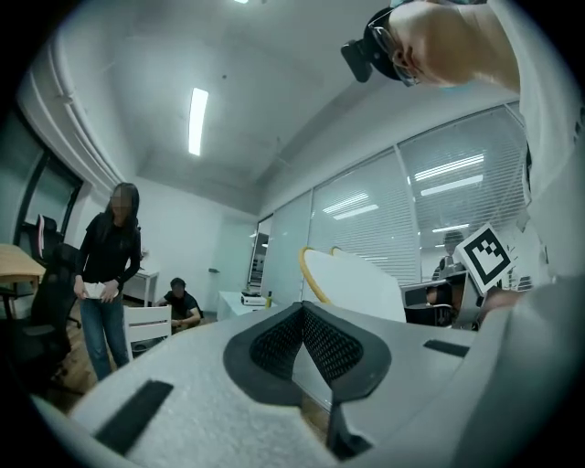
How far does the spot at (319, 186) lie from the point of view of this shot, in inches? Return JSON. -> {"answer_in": 64.9}
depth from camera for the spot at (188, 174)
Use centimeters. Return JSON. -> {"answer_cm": 244.1}
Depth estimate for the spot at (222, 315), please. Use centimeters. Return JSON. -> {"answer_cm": 137.4}
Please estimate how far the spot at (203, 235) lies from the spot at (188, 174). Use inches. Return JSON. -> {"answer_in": 56.4}
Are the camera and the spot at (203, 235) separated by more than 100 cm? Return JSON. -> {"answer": true}
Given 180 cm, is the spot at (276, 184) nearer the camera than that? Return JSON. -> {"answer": false}
